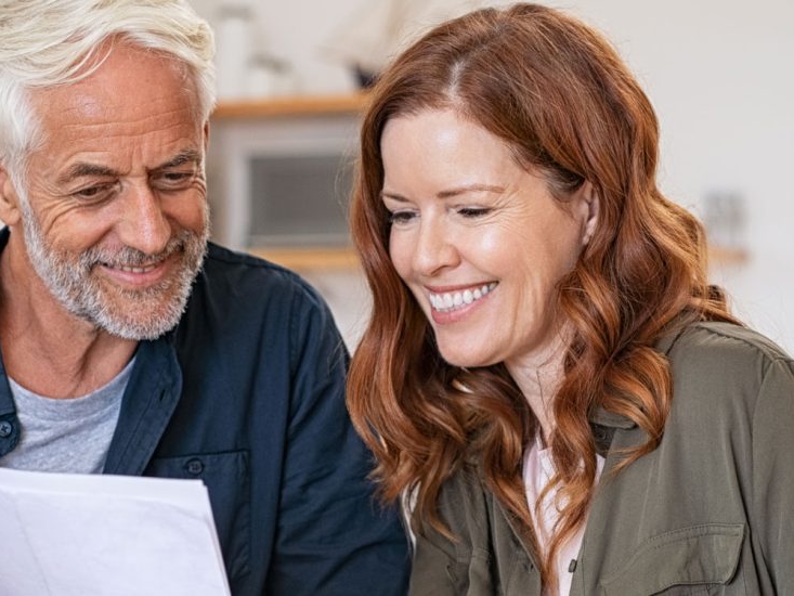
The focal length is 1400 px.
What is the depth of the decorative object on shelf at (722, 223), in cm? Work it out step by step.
Endpoints: (723, 190), (727, 265)
True span ~ 21.8 cm
Span in pixels = sqrt((727 - 723)**2 + (265 - 190)**2) = 75 px
Distance from the camera = focal length * true span / span in pixels = 1400 * 21.8 / 75 = 406.9 cm
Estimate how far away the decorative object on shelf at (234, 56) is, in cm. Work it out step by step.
Endpoints: (233, 3), (235, 98)
True span ~ 29.5 cm
Span in pixels = sqrt((235 - 233)**2 + (98 - 3)**2) = 95 px
Distance from the camera = focal length * true span / span in pixels = 1400 * 29.5 / 95 = 434.7 cm
